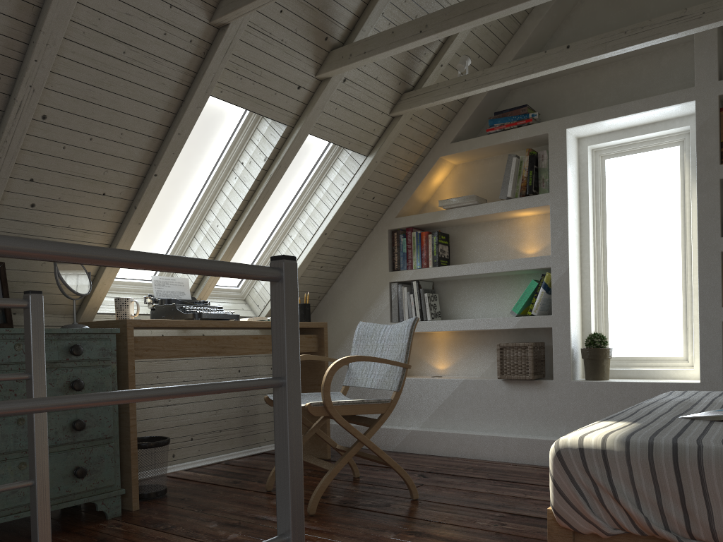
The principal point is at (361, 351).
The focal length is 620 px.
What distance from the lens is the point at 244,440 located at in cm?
384

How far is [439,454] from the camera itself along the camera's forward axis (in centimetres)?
366

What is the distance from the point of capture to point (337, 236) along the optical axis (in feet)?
12.5

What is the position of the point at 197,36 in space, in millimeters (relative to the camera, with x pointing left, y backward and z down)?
(608, -2300, -1168)

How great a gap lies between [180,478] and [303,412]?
2.74 feet

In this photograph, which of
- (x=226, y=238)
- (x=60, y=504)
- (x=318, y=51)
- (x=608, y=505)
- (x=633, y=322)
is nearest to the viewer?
(x=608, y=505)

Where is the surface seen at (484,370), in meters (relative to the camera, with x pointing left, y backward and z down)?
(-0.75, -3.78, 0.12)

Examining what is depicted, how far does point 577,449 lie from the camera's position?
1417 mm

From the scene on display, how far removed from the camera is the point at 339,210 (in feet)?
11.7

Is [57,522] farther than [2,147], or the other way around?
[57,522]

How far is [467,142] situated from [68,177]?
7.13 feet

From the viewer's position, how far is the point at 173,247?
332 centimetres

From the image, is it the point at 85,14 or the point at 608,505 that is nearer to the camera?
the point at 608,505

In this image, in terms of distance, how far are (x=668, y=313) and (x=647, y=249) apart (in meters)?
0.37

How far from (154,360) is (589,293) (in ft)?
7.82

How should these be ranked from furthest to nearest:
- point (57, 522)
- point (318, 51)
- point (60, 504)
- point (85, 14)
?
point (318, 51), point (57, 522), point (60, 504), point (85, 14)

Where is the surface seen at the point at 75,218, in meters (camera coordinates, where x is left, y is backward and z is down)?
(1.18, -2.57, -0.55)

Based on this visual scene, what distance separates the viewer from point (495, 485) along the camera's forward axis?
2.90 meters

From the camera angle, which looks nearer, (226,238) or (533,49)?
(226,238)

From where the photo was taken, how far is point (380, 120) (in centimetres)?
326

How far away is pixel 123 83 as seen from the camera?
2.26m

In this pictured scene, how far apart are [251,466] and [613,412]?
76.9 inches

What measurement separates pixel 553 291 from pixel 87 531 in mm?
2487
